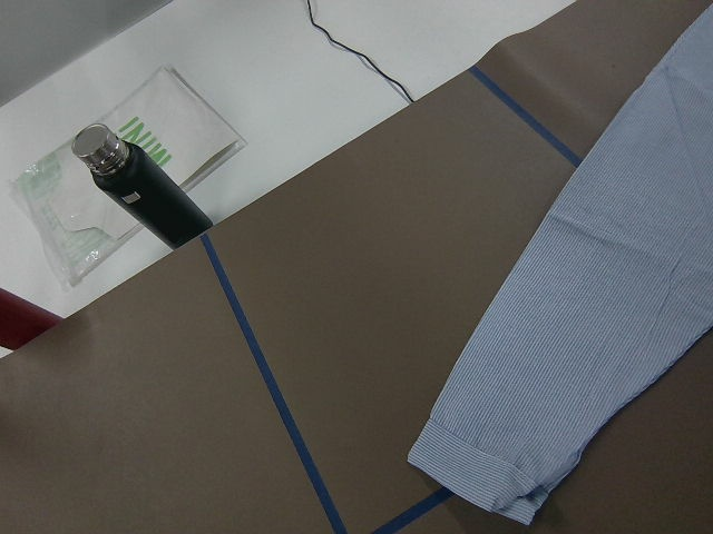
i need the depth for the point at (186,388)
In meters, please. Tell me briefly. The point at (186,388) has a depth from the camera of 0.558 m.
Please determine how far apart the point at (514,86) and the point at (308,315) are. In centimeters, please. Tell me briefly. Measured point to point, the point at (514,86) and the point at (308,315) are 37.1 cm apart.
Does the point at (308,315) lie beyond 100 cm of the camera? no
